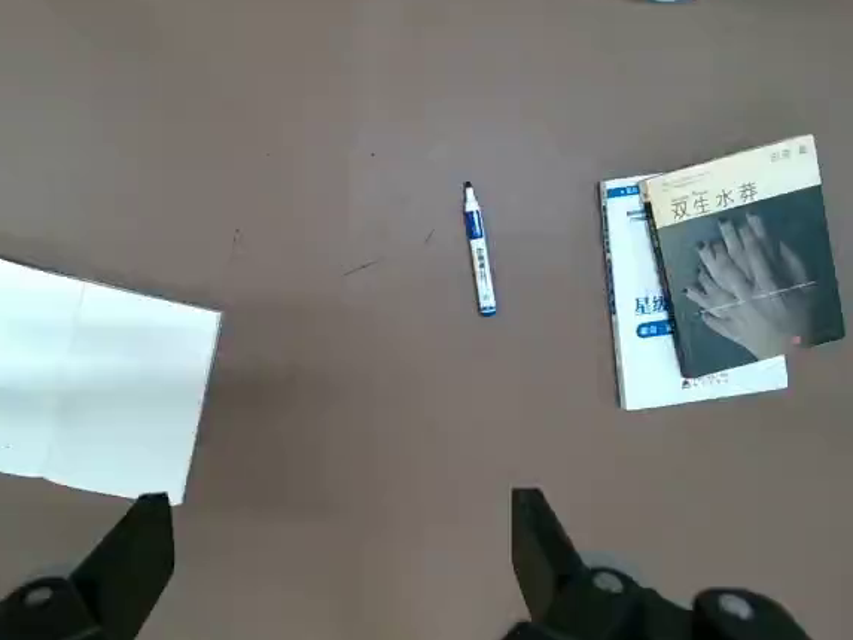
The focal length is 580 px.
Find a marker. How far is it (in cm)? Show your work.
Position in the image: (471, 207)
Edges: (467, 182), (489, 314)
Size in pixels = sqrt((489 - 467)^2 + (314 - 182)^2) = 134 px
Actual size: about 13.5 cm
Depth = focal length * actual size / size in pixels = 580 * 13.5 / 134 = 58.4 cm
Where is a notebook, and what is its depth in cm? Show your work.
Position in the image: (60, 378)
Edges: (36, 476), (79, 280)
Size in pixels = sqrt((79 - 36)^2 + (476 - 280)^2) = 201 px
Actual size: about 20.7 cm
Depth = focal length * actual size / size in pixels = 580 * 20.7 / 201 = 59.7 cm
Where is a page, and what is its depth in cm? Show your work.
Position in the image: (136, 366)
Edges: (110, 493), (151, 298)
Size in pixels = sqrt((151 - 110)^2 + (493 - 298)^2) = 199 px
Actual size: about 20.7 cm
Depth = focal length * actual size / size in pixels = 580 * 20.7 / 199 = 60.3 cm
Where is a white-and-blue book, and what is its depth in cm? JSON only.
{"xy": [652, 381], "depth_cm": 59.8}
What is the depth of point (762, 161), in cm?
55.9
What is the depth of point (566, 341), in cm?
60.0
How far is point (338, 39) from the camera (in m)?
0.57
